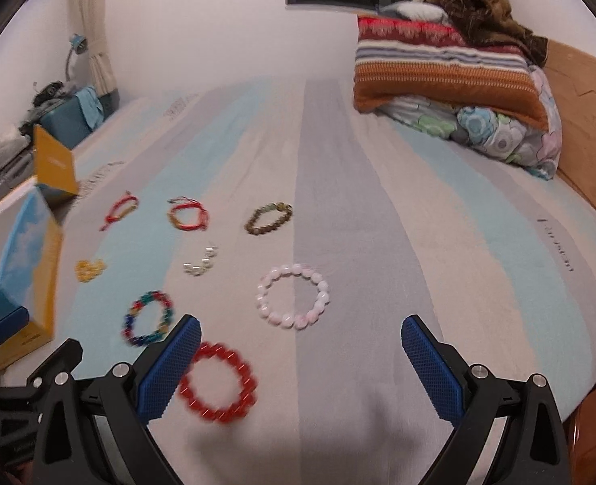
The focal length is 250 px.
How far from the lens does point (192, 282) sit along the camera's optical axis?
251 mm

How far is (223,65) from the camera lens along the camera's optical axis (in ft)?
3.060

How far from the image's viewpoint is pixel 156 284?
248mm

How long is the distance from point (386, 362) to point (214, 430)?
0.524ft

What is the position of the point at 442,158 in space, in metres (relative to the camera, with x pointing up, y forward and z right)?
(0.214, 0.522, 0.360)

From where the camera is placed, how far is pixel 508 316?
0.680 ft

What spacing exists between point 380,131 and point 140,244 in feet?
2.112

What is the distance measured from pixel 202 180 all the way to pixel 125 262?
8.08 inches

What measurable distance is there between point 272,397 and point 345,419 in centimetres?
6.3

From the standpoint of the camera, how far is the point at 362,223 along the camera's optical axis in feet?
1.058

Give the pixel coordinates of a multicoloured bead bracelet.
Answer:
(149, 318)

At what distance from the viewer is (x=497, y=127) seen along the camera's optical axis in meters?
0.481

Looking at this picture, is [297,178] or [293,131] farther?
[293,131]

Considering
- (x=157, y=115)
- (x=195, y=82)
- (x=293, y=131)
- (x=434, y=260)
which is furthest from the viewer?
(x=195, y=82)

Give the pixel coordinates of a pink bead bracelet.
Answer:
[292,296]

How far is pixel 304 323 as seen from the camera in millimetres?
219

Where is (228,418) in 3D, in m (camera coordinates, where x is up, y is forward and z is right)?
(-0.140, 0.156, -0.057)

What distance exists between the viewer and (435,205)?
361 mm

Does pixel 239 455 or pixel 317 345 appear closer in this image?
pixel 239 455

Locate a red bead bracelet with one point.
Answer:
(216, 383)
